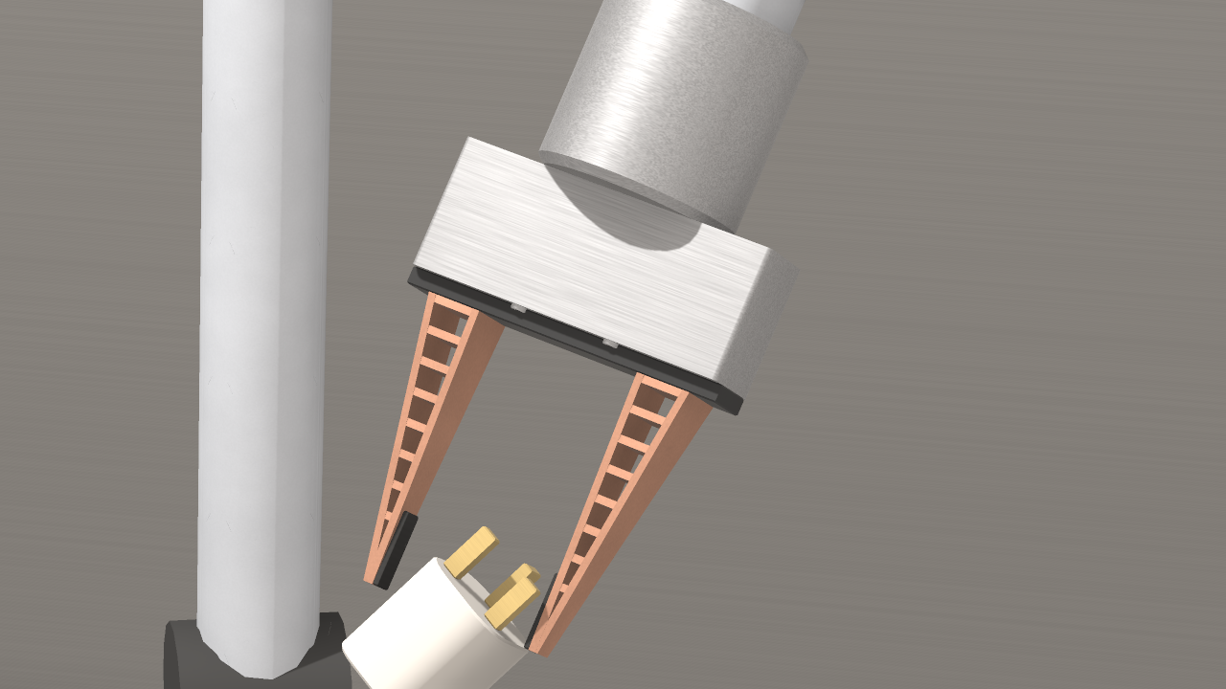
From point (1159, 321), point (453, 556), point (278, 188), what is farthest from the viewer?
point (1159, 321)

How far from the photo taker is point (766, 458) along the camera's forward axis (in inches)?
95.03

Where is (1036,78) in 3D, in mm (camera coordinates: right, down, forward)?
(199, -125, 2333)

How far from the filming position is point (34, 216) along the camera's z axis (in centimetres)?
247.0

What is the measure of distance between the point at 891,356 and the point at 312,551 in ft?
1.516

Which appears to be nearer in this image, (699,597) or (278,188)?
(278,188)

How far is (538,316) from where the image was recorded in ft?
5.097

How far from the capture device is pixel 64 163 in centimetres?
245.8

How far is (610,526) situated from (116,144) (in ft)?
3.158

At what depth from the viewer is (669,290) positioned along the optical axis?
1.535 meters

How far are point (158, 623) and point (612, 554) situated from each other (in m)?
1.000

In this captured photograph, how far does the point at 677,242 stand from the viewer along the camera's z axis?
5.045 feet

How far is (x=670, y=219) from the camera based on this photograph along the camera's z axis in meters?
1.540

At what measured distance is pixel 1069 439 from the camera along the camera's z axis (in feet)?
7.795

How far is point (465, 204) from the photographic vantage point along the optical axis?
1568 mm

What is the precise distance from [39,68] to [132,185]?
73 millimetres

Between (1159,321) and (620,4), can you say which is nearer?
(620,4)

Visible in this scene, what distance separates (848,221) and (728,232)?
2.706 feet

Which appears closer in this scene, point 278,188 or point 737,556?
point 278,188

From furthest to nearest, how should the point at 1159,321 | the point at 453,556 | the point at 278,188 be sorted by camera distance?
the point at 1159,321 → the point at 278,188 → the point at 453,556

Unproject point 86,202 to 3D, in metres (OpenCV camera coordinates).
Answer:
(-0.261, -0.070, 2.461)

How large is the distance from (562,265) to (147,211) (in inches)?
36.64

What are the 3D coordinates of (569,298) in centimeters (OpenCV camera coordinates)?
(-1.4, -1.4, 154.7)
